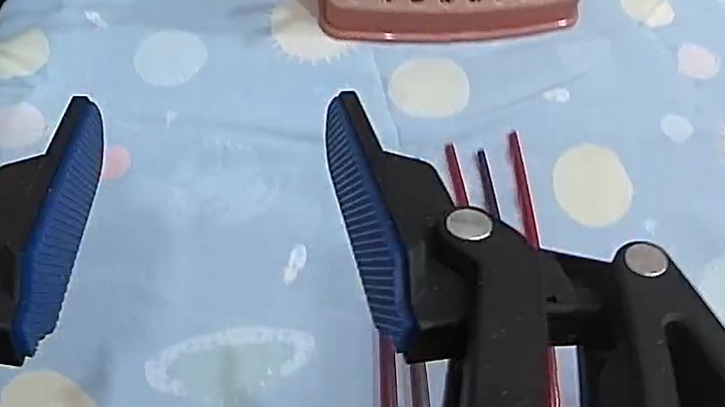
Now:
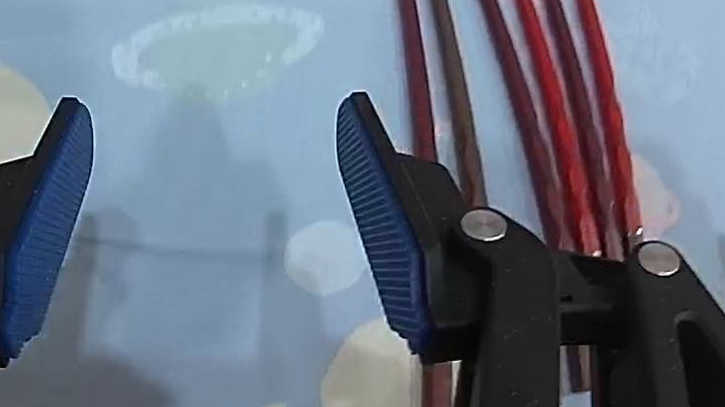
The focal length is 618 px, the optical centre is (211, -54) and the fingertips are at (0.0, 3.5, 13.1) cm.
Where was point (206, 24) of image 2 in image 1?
[220, 344]
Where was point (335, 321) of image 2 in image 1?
out of view
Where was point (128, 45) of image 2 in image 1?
[158, 361]
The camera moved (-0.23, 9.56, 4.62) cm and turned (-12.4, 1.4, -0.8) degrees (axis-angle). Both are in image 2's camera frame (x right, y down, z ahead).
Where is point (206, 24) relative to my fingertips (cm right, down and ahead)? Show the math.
Same point in image 1: (220, 344)
Lens distortion: too large to triangulate
Depth by eye ≈ 22.4 cm
Right of the camera = (x - centre x) · depth / focal length = (206 - 211) · 22.4 / 618 = -0.2 cm
Down from the camera = (y - centre y) · depth / focal length = (24 - (-54)) · 22.4 / 618 = 2.8 cm
From the fingertips = (right, down, depth) - fingertips = (-0.2, 2.8, 22.4) - (0.0, 3.5, 13.1) = (-0.2, -0.7, 9.3) cm
Would closing now pinch that exact spot? no
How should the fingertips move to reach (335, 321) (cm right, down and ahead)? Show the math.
Same point in image 1: out of view, so can't triangulate
Depth by eye ≈ 15.3 cm
Right of the camera ≈ 3.6 cm
Down from the camera ≈ 10.9 cm
From the fingertips = (right, down, depth) - fingertips = (3.6, 10.9, 15.3) - (0.0, 3.5, 13.1) = (3.6, 7.4, 2.2) cm
Would closing now pinch that exact spot? no
